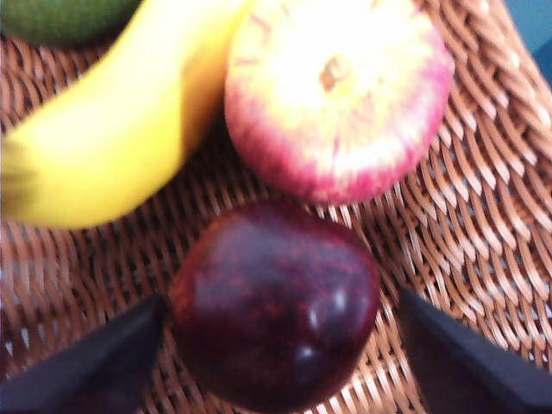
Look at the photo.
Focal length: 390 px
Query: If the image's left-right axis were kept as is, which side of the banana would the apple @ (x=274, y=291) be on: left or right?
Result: Right.
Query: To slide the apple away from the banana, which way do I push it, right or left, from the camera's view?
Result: Right.
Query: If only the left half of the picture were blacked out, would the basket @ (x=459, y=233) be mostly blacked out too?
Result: No.
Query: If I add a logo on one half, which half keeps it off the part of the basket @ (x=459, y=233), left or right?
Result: Left.
